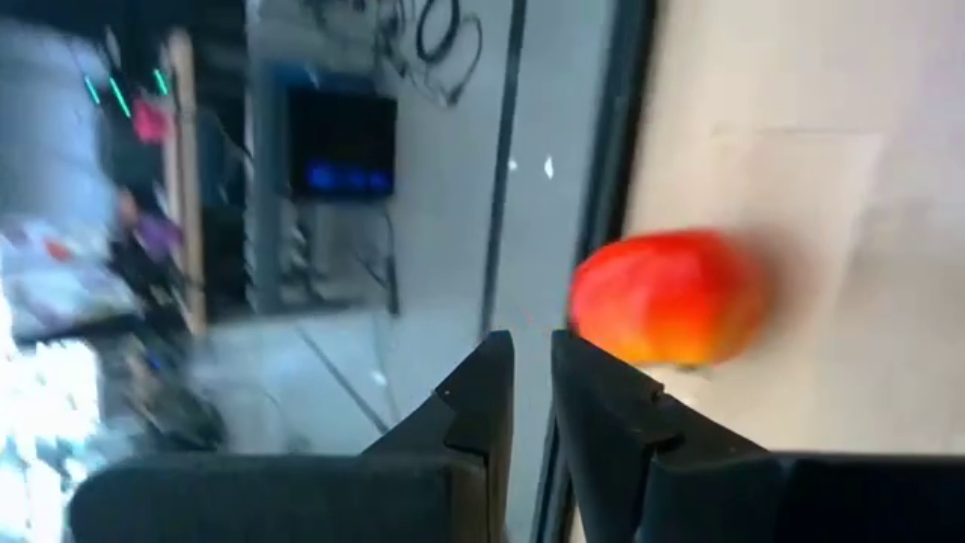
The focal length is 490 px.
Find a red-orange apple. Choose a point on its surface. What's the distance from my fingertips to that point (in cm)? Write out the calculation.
Where the fingertips would meet: at (531, 361), depth ≈ 11.0 cm
Red-orange apple: at (673, 296), depth ≈ 19.2 cm
Ahead = object depth − fingertip depth = 19.2 − 11.0 = 8.2 cm
Right of the fingertips ≈ 6.3 cm
Down from the fingertips ≈ -1.1 cm
Total distance = √(ahead² + right² + down²) = √(8.2² + 6.3² + (-1.1)²) = 10.4 cm
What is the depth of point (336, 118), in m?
2.093
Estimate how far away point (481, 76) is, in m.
1.710
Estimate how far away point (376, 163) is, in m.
2.229
